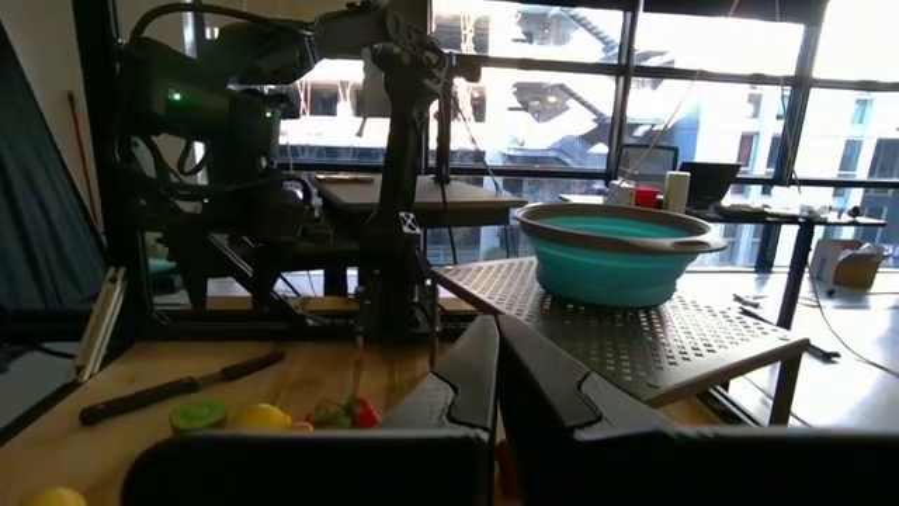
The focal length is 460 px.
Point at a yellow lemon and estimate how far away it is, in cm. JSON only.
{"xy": [260, 416], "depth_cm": 41.4}
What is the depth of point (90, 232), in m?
2.87
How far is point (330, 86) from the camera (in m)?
3.01
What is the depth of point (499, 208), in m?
1.08
